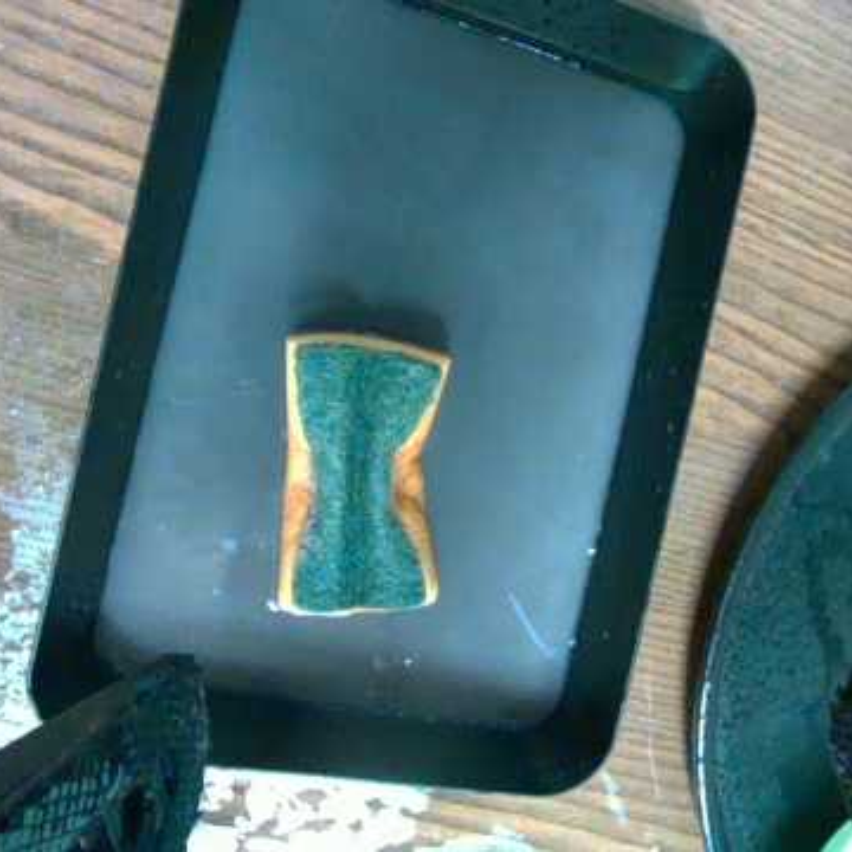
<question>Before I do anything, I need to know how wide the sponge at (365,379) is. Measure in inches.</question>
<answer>around 1.7 in</answer>
